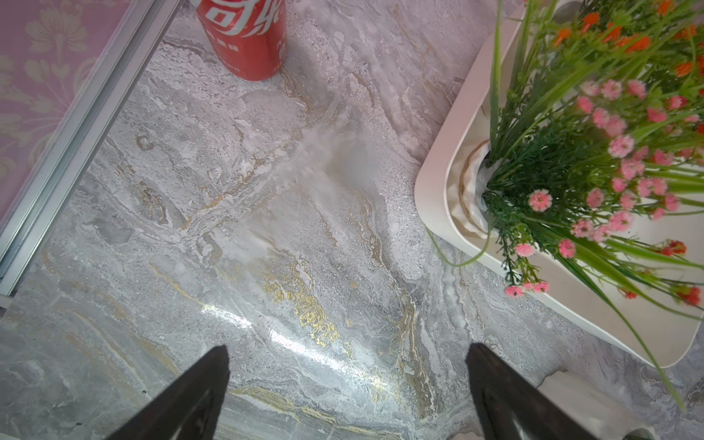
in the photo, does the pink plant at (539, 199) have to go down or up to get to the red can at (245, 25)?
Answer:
Up.
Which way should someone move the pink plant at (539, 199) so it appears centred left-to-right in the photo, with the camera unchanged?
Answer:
Left.
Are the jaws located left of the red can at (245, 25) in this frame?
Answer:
No.
